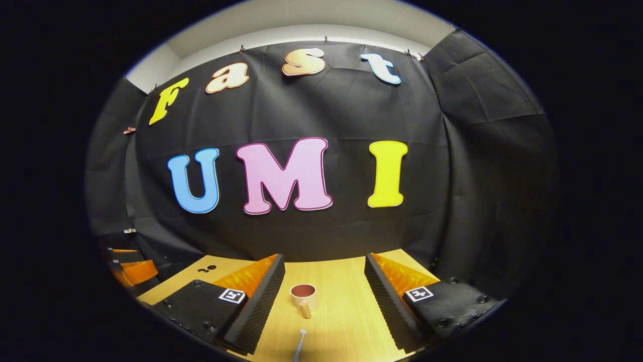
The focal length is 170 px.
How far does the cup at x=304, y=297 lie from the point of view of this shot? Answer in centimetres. 32.1 cm.
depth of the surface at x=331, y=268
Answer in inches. 24.2 in.
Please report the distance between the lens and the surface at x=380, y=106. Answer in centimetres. 59.2 cm.
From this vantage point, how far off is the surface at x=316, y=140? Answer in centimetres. 58.1 cm.
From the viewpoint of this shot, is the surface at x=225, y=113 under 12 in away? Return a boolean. False
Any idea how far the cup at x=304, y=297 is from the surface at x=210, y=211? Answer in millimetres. 555 mm.
